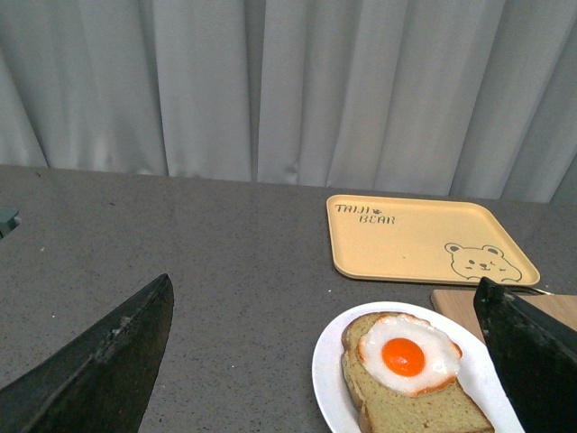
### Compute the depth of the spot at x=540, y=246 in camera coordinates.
approx. 613 millimeters

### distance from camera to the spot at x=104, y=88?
approx. 638 millimeters

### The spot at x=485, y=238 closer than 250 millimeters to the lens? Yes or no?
no

